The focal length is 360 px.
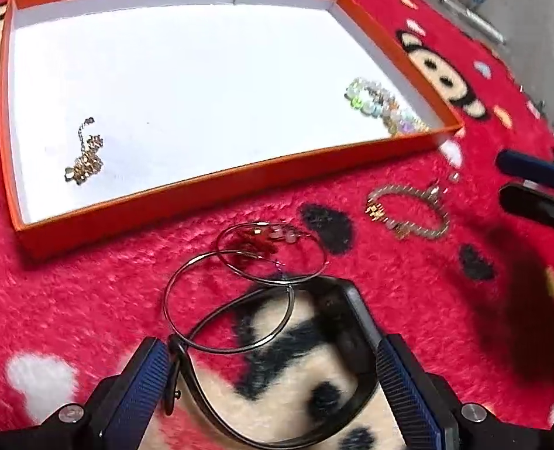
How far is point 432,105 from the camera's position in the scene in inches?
10.73

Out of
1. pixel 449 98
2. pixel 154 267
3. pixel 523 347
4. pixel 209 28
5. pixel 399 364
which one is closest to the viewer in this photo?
pixel 399 364

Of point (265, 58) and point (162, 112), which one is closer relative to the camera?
point (162, 112)

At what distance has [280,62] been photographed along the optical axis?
0.812ft

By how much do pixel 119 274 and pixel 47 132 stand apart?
3.50 inches

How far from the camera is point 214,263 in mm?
159

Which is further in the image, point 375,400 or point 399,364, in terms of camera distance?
point 375,400

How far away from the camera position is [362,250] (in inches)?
7.53

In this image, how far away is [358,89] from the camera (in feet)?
0.854

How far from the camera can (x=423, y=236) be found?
0.709 feet

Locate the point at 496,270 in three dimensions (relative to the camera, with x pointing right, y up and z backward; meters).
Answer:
(0.160, -0.031, -0.226)

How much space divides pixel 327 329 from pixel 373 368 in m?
0.029

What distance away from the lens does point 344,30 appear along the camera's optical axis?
0.316 meters

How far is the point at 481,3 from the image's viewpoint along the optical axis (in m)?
1.435

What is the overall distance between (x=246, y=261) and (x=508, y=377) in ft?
0.605

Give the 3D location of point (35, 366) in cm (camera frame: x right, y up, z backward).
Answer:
(-9.5, -5.4, -11.0)

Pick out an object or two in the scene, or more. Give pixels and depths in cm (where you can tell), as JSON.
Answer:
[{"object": "red charm", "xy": [264, 241], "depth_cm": 16.8}, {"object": "orange tray", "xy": [131, 201], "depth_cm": 12.8}, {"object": "small gold chain", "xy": [85, 158]}, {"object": "coloured bead bracelet", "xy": [379, 105]}, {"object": "black wristband", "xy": [346, 323], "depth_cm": 15.7}, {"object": "beige bead bracelet", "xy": [411, 209]}]

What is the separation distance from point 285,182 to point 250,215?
0.028 meters
